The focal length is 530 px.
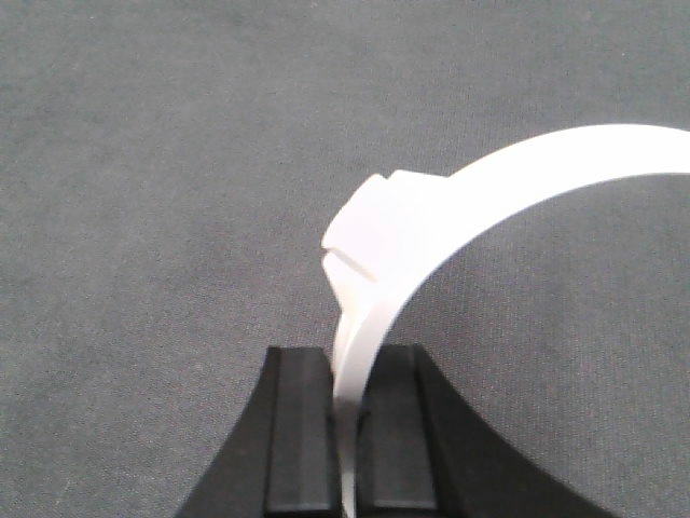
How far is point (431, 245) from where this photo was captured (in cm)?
9.3

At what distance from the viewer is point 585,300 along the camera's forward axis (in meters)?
0.335

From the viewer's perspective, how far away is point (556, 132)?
0.405 m

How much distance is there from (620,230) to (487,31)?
219 millimetres

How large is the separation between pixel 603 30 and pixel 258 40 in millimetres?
305

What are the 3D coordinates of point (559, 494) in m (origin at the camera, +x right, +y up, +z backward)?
(0.027, -0.032, -0.068)

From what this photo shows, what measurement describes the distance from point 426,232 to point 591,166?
0.032 meters

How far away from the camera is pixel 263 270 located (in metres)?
0.381

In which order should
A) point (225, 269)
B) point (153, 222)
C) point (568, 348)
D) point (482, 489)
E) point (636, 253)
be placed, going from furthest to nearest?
point (153, 222) → point (225, 269) → point (636, 253) → point (568, 348) → point (482, 489)

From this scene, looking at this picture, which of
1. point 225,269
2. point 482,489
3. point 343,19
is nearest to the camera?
point 482,489

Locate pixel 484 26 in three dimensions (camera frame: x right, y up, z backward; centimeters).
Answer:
(12.4, 19.1, -47.4)

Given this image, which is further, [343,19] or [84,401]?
[343,19]

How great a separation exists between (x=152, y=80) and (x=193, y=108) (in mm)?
63

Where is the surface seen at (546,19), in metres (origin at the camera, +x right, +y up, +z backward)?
(0.175, 0.193, -0.466)

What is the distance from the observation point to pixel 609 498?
281 mm

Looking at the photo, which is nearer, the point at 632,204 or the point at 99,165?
the point at 632,204

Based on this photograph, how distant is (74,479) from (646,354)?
348 mm

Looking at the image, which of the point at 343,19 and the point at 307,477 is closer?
the point at 307,477

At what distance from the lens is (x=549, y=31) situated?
459mm

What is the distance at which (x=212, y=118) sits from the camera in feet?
1.534

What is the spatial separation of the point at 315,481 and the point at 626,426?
0.918ft

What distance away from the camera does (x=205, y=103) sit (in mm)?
479

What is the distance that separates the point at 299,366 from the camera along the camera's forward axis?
104 mm
